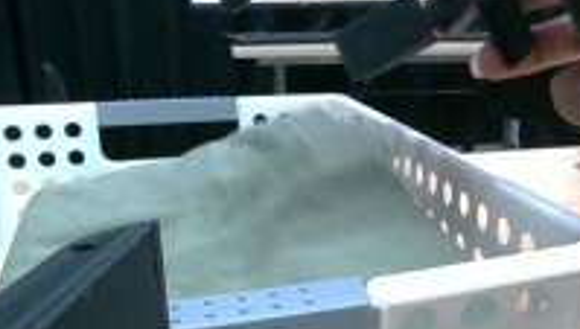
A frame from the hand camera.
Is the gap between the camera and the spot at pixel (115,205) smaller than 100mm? No
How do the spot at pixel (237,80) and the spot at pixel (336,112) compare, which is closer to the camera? The spot at pixel (336,112)
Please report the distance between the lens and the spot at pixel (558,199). Approx. 447mm
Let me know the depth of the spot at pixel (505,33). Approx. 222mm
